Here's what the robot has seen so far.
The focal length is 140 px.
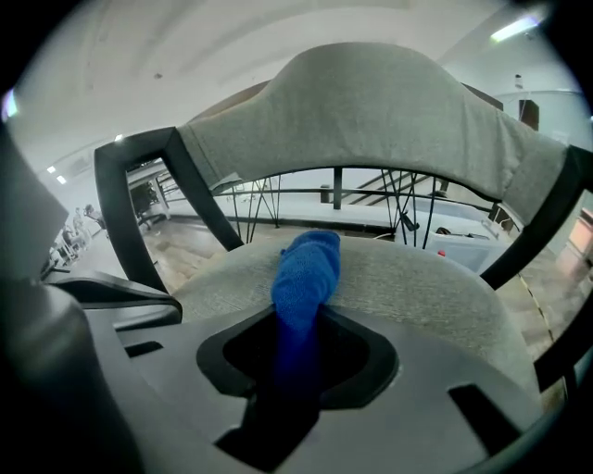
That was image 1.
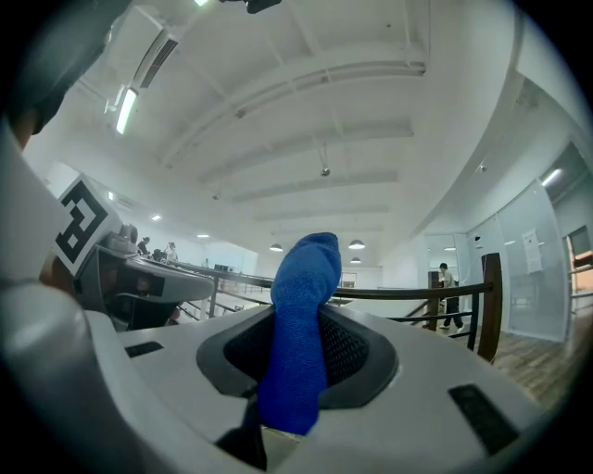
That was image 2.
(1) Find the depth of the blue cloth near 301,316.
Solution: Around 89 mm.
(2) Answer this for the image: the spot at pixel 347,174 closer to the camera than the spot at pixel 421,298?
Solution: nope
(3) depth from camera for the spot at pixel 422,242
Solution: The spot at pixel 422,242 sits about 2772 mm away.
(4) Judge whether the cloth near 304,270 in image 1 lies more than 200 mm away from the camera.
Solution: nope
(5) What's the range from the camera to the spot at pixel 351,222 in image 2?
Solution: Close to 4911 mm.
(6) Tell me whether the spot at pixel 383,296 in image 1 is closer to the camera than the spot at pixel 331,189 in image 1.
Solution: yep
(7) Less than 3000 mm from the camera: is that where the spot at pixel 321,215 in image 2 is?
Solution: nope
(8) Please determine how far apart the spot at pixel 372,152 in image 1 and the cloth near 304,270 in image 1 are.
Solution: Looks like 234 mm.
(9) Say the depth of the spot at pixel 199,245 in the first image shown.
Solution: Looks like 1043 mm.
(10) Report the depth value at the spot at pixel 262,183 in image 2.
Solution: Estimated at 3693 mm.
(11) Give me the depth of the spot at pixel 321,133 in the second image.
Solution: Its depth is about 2243 mm.
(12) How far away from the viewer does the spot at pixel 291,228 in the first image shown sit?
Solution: Depth: 1105 mm.
